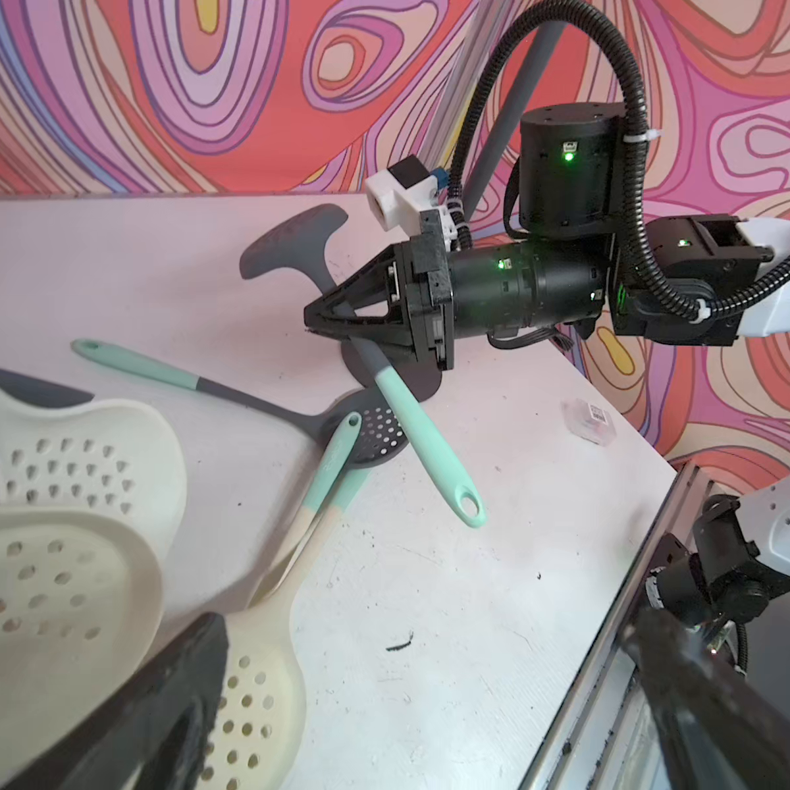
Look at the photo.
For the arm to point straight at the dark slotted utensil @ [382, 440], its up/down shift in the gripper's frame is 158 mm down.
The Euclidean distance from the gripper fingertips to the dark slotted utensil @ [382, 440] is 357 mm.
